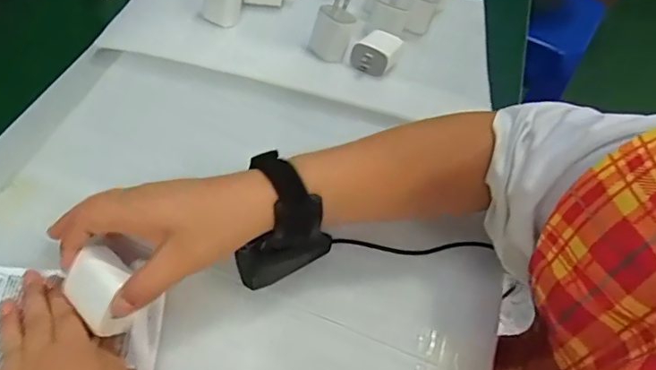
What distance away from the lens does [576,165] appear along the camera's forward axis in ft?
1.085

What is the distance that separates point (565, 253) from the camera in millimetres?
334

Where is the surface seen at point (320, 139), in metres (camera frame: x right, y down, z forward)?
(-0.009, -0.046, 0.506)

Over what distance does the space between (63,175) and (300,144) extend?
0.220 meters

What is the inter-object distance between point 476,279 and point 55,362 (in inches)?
12.15

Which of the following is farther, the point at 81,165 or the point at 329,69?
the point at 329,69

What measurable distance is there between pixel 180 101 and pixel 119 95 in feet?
0.195

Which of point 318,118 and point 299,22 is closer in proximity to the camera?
point 318,118

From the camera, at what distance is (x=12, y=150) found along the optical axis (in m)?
0.437

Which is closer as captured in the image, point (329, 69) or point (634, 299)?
point (634, 299)

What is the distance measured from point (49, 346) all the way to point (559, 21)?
1.155 metres

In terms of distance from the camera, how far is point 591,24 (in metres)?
1.145

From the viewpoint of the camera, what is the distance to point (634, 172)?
287 millimetres

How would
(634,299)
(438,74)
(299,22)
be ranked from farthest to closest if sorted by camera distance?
(299,22), (438,74), (634,299)

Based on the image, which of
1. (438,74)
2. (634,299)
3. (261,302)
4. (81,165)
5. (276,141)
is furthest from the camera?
(438,74)

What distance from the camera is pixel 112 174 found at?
0.429m

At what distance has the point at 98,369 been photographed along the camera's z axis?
0.313 m

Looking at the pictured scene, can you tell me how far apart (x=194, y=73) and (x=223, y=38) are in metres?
0.068

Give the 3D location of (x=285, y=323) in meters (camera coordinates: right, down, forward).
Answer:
(-0.033, 0.100, 0.378)

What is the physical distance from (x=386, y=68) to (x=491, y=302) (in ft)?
0.832

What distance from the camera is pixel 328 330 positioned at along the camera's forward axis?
383mm

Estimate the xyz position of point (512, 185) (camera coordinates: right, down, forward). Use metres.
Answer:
(0.120, -0.001, 0.361)

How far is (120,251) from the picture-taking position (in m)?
0.352
